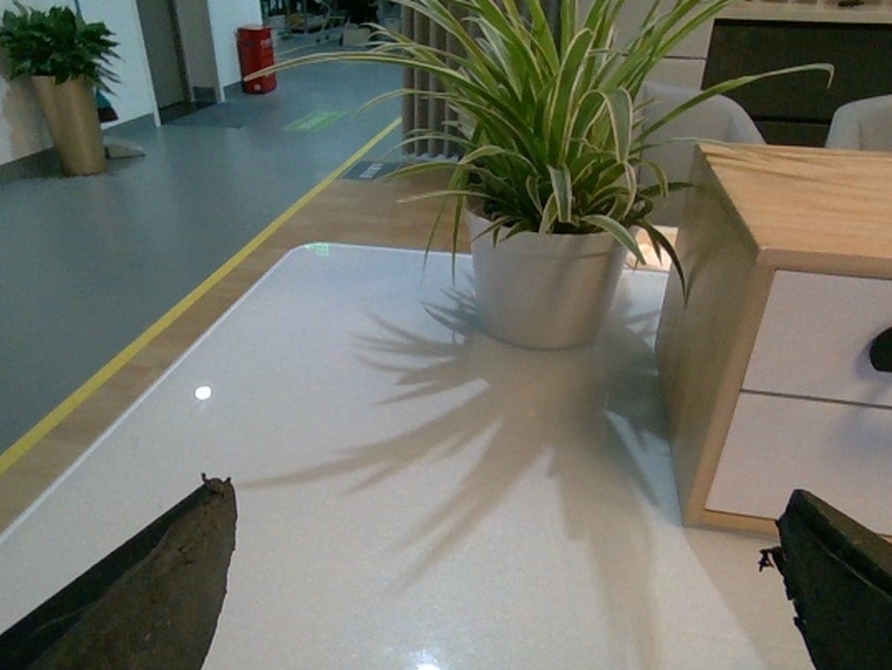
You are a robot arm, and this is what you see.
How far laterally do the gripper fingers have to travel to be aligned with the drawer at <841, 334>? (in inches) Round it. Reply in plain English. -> The lateral offset of the drawer at <841, 334> from the gripper fingertips is 9 inches right.
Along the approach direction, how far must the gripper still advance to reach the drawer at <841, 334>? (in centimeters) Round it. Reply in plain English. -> Depth-wise, along the approach, the drawer at <841, 334> lies in front of the fingers by 25 centimeters.
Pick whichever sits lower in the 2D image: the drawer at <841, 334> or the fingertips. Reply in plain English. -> The fingertips are lower in the 2D image.
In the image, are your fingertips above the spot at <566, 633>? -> Yes.
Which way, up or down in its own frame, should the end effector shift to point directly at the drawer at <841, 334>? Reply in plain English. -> In the gripper frame, the vertical direction toward the drawer at <841, 334> is down.
